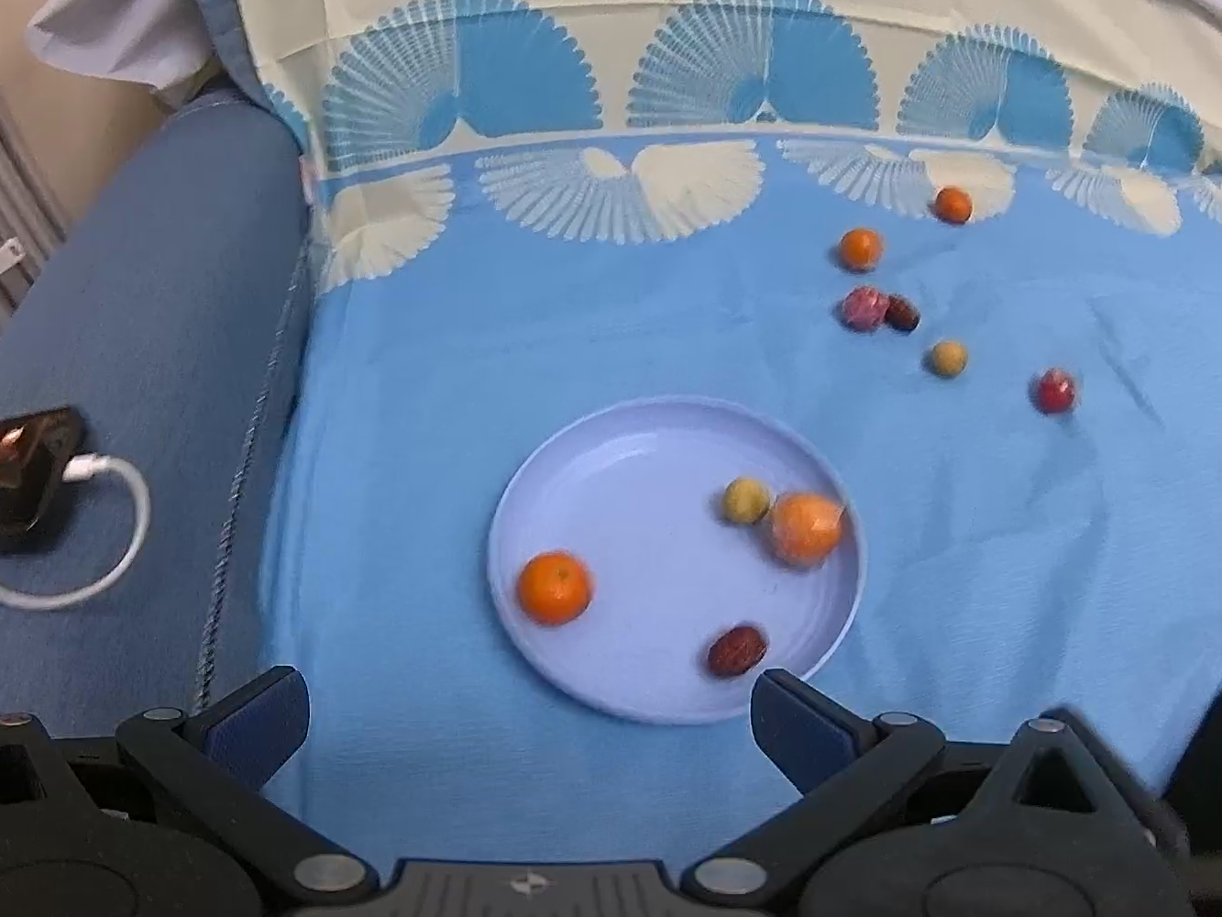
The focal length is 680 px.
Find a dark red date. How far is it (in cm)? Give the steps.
Pixel: (737, 651)
Opposite edges: (709, 671), (762, 633)
Size in pixels = sqrt((762 - 709)^2 + (671 - 633)^2) = 65 px
True size ≈ 3.2 cm
Depth = focal length * true size / size in pixels = 680 * 3.2 / 65 = 33.5 cm
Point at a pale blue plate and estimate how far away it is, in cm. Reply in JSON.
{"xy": [618, 457], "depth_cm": 40.2}
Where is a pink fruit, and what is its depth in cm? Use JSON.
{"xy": [863, 307], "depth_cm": 43.4}
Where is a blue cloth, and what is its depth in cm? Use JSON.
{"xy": [409, 374], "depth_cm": 48.2}
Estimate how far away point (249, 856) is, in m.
0.061
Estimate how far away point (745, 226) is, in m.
0.529
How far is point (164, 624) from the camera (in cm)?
29.2
